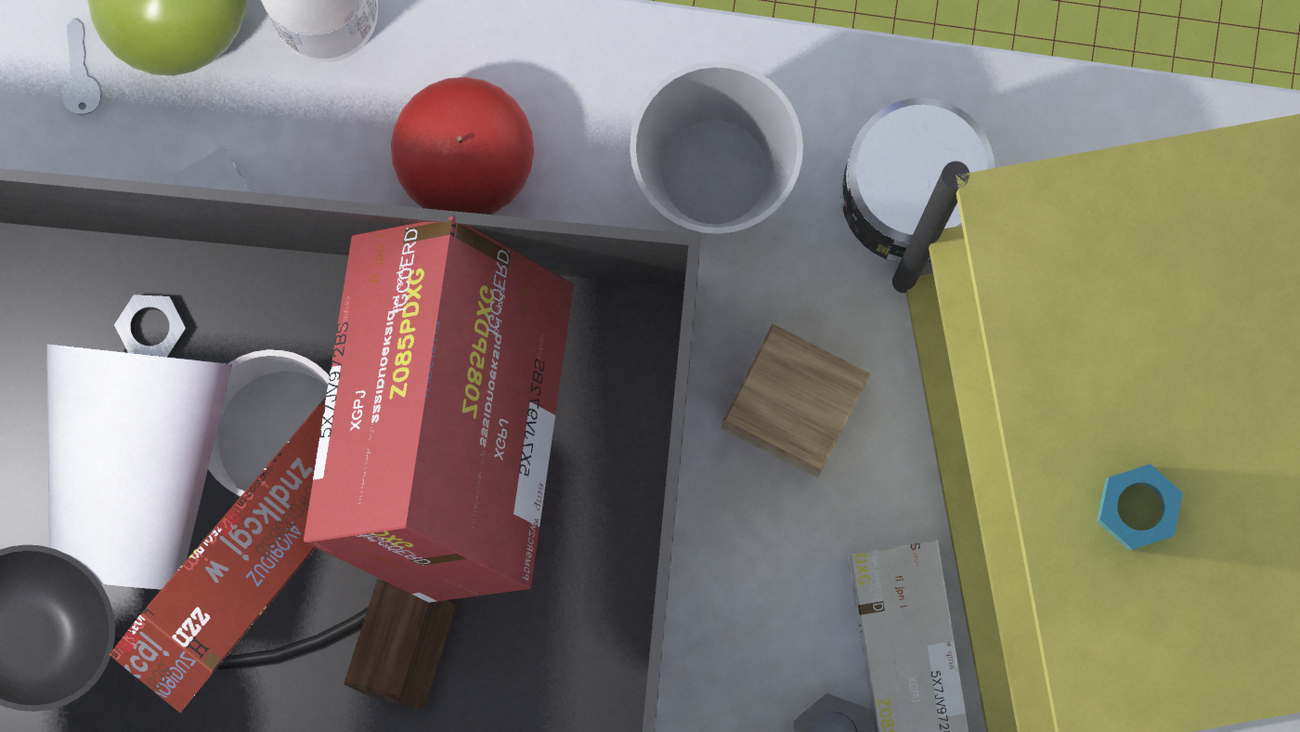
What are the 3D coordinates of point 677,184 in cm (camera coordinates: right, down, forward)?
(1.4, -9.4, 273.1)

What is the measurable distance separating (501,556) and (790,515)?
10.17 inches

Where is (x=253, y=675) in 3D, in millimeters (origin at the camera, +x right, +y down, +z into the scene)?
(-205, 160, 2712)

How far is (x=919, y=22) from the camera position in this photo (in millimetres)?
3628

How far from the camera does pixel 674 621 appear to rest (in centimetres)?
271.7

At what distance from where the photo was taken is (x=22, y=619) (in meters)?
2.557

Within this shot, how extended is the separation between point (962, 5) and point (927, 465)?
0.957m

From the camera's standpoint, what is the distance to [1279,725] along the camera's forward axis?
2712 millimetres

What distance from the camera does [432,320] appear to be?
249.5 cm

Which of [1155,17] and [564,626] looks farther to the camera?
[1155,17]

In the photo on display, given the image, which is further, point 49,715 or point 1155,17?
point 1155,17

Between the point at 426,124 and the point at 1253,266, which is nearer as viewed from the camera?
the point at 1253,266

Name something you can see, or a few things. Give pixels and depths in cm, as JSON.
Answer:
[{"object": "can", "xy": [905, 169], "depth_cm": 262.5}]

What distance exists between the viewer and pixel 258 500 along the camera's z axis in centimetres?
252.1

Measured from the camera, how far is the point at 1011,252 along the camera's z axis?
7.372 ft

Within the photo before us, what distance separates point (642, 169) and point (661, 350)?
0.411 feet

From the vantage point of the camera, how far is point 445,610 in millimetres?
2684

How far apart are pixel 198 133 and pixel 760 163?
11.57 inches
